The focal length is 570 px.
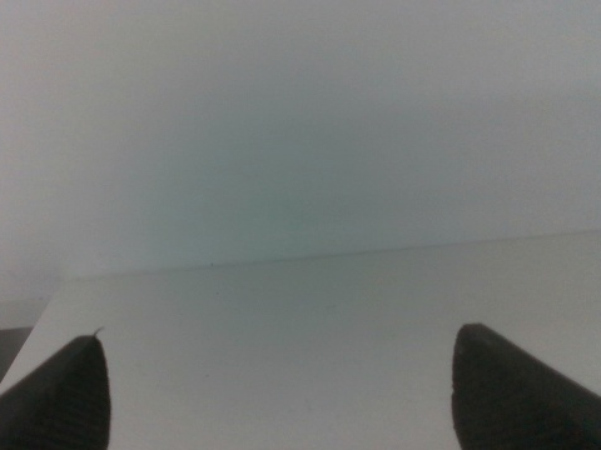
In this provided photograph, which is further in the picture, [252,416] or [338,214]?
[338,214]

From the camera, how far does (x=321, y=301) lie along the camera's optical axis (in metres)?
0.571

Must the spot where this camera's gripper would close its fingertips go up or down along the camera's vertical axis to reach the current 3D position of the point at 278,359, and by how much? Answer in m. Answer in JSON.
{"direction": "down", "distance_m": 0.086}

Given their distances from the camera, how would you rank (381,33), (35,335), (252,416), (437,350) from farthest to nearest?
(381,33) → (35,335) → (437,350) → (252,416)

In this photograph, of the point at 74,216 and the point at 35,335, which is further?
the point at 74,216

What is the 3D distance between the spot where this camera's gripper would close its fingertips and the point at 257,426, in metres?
0.312

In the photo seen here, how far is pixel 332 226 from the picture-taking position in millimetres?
663

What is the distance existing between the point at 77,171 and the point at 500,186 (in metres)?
0.474

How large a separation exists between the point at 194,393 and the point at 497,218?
41.7 cm

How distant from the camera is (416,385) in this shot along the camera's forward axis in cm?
44.1

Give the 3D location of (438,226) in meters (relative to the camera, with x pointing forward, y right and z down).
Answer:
(0.677, 0.162, 0.002)

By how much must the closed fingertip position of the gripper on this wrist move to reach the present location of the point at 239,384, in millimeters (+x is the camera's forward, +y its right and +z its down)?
(334, -46, 99)

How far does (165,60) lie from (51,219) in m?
0.221

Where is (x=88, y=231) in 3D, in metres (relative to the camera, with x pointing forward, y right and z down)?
(0.633, -0.241, 0.008)

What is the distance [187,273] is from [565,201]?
0.448 metres

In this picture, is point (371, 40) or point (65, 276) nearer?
point (371, 40)

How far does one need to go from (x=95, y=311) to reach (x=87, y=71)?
247 millimetres

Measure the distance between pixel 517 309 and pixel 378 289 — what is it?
13.1 centimetres

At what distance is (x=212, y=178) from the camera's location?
2.046 ft

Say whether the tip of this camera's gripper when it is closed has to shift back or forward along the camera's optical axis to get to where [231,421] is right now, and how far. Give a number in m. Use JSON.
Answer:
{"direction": "forward", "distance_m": 0.295}

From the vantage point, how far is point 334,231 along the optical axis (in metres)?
0.665

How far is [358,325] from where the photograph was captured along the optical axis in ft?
1.726

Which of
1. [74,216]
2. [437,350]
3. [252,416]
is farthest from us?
[74,216]

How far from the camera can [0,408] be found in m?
0.084

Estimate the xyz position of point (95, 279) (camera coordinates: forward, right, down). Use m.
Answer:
(0.652, -0.240, 0.064)

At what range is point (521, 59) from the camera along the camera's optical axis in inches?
24.02

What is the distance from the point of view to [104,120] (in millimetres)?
586
